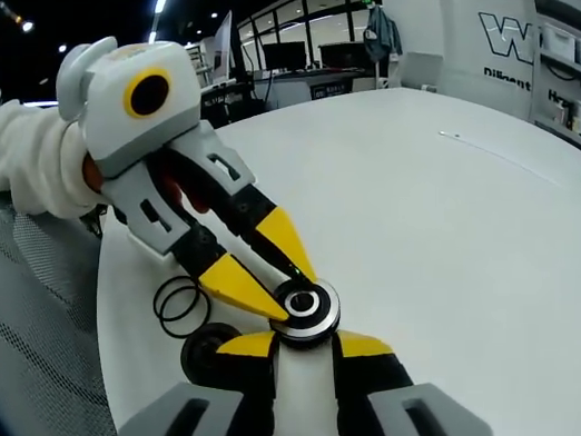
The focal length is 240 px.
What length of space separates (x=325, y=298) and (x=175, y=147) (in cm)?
12.9

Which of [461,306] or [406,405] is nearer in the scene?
[406,405]

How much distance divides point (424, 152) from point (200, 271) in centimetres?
33.3

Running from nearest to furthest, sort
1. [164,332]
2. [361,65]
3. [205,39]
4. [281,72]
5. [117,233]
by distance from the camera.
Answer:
1. [164,332]
2. [117,233]
3. [361,65]
4. [281,72]
5. [205,39]

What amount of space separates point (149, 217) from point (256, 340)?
0.279 ft

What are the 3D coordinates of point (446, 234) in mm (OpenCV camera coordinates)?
(134, 13, 170)

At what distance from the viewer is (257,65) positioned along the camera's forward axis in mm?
3966

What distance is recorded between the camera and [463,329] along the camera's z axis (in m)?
0.10

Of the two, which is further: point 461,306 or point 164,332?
point 164,332

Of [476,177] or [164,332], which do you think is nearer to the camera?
[164,332]

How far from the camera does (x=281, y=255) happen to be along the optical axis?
131 mm

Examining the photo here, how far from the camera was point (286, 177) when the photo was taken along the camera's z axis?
0.946ft

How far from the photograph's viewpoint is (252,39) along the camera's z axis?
397.2 centimetres

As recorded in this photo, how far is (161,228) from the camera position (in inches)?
4.39

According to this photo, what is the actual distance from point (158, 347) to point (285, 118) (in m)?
0.55

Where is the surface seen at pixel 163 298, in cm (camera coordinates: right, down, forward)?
(-10.4, 6.5, 16.4)

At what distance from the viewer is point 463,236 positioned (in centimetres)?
16.4

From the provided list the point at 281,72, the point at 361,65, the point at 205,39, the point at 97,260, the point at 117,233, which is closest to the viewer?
the point at 97,260

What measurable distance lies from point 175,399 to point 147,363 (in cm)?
10.6

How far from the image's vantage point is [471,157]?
279 mm

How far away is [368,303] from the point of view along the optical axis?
0.450 ft

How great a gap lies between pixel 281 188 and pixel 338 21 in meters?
3.86

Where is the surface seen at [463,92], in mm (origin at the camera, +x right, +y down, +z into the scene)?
(842, -625, 805)
